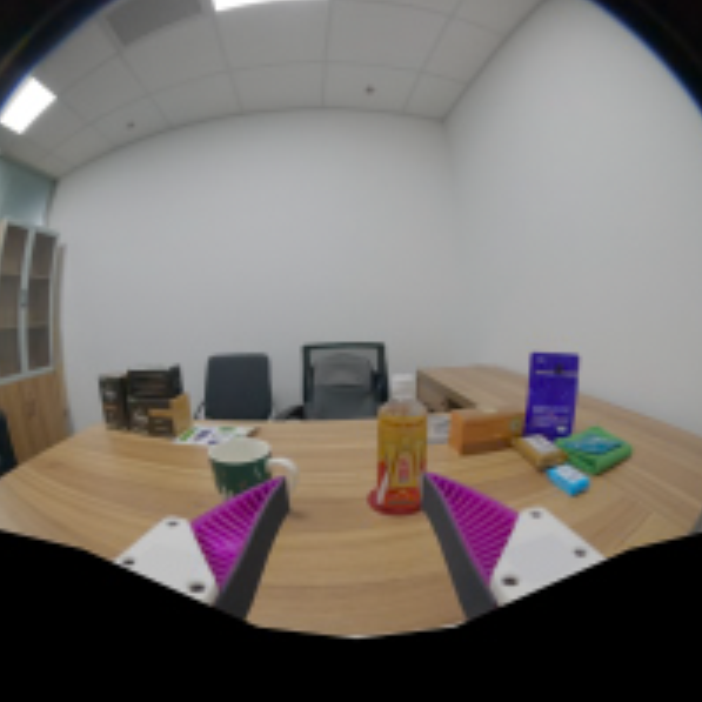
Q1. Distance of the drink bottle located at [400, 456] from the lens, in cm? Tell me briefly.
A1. 36.6 cm.

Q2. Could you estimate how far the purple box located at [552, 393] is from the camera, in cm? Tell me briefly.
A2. Estimated at 55.1 cm.

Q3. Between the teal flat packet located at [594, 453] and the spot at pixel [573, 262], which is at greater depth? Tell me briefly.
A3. The spot at pixel [573, 262] is the farther one.

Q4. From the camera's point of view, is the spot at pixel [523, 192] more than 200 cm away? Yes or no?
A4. No

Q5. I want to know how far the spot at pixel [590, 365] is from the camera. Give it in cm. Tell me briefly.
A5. Estimated at 87.1 cm.

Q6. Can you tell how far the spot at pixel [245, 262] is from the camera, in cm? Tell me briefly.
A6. Somewhere near 173.4 cm.

